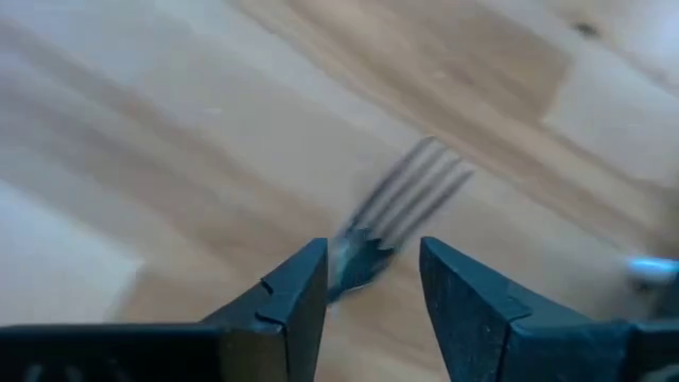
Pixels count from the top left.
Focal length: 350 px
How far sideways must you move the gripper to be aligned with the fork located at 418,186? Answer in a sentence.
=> Seen from the wrist camera, the fork located at 418,186 is offset from the fingertips by 20mm right.
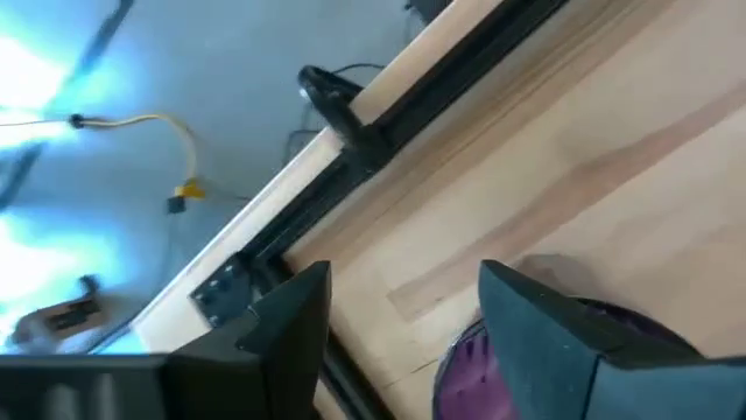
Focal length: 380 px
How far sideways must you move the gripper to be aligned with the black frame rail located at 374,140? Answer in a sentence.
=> Seen from the wrist camera, the black frame rail located at 374,140 is offset from the fingertips by 11mm left.
